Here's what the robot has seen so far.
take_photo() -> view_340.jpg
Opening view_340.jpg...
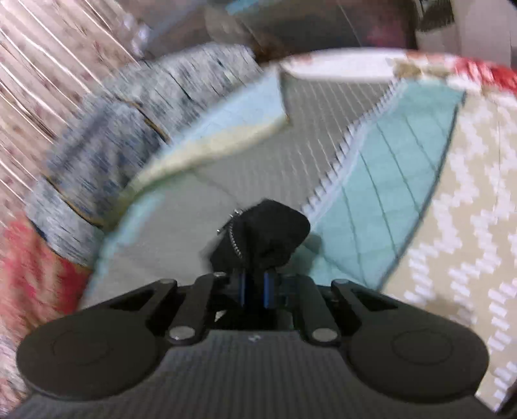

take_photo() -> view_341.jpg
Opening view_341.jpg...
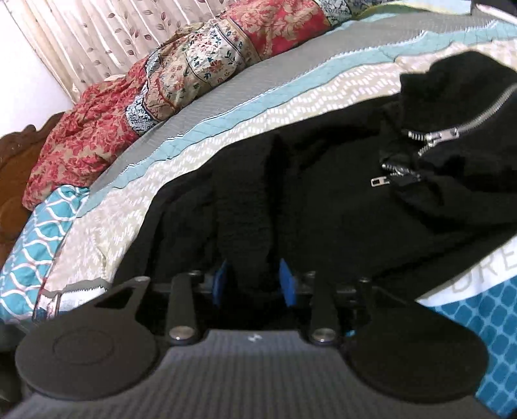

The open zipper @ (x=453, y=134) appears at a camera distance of 107 mm.
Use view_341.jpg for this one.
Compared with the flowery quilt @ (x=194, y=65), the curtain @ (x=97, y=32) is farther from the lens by 337 mm.
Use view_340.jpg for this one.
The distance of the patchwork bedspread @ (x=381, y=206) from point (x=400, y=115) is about 111 mm.
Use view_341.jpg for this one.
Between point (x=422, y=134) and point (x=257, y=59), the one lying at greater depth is point (x=257, y=59).
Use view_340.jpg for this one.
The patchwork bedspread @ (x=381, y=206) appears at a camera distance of 170 mm.
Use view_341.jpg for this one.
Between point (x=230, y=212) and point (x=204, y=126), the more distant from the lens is point (x=204, y=126).
